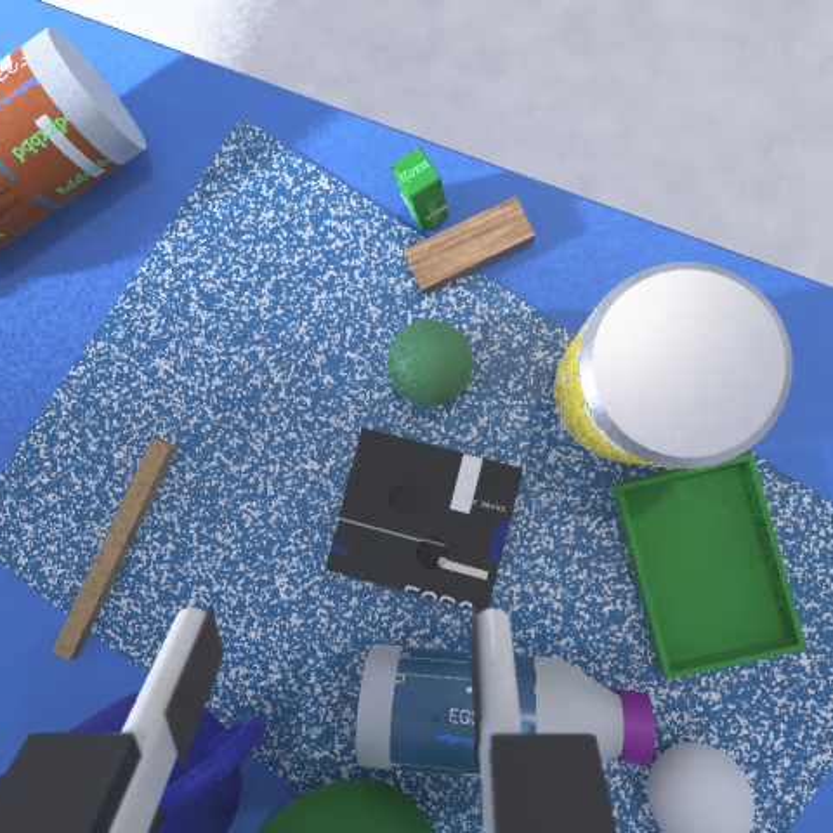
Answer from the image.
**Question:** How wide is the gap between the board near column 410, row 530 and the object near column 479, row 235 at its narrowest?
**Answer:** Approx. 0.076 m

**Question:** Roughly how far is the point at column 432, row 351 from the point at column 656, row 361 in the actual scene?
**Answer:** Approx. 0.110 m

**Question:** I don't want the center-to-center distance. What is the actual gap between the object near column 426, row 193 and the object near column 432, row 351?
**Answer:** Approx. 0.052 m

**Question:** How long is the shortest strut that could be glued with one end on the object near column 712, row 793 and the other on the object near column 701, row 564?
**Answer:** Approx. 0.029 m

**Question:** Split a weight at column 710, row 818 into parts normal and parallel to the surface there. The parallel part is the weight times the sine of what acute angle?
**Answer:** Approx. 9 deg

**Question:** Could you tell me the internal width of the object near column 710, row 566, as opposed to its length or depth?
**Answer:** Approx. 0.061 m

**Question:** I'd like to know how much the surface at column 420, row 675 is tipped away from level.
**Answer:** Approx. 51 deg

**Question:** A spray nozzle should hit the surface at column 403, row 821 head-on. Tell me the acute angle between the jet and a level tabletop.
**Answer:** Approx. 9 deg

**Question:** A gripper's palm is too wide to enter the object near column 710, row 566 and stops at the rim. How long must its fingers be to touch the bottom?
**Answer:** Approx. 0.013 m

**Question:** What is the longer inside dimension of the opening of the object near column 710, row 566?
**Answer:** Approx. 0.090 m

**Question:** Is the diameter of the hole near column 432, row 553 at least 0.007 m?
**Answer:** Yes

